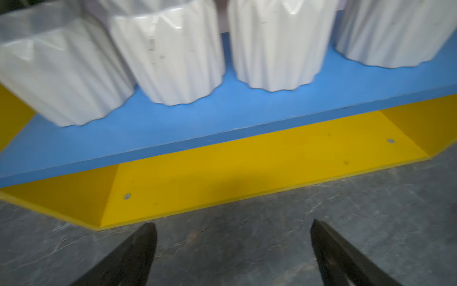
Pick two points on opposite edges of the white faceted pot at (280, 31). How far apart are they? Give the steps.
Physical size ≈ 8.3 cm
Edges: (231, 45), (327, 45)
Apparent size = 327 - 231 = 96 px
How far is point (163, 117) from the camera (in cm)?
14.9
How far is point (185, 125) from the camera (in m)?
0.14
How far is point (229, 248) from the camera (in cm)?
20.6
